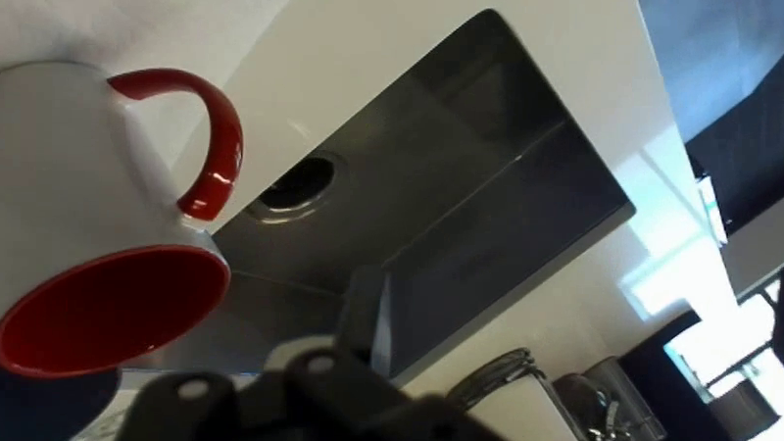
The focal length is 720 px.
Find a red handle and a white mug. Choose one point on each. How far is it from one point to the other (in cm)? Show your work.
Red handle: at (145, 82), depth: about 30.6 cm
White mug: at (136, 293), depth: about 30.8 cm
Offset across the image: about 9.0 cm
Depth offset = 30.8 - 30.6 = 0.2 cm
Total distance = sqrt(offset across the image^2 + depth offset^2) = sqrt(9.0^2 + 0.2^2) = 9.0 cm
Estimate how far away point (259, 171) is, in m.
0.43
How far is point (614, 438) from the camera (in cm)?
149.5
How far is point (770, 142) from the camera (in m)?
3.70
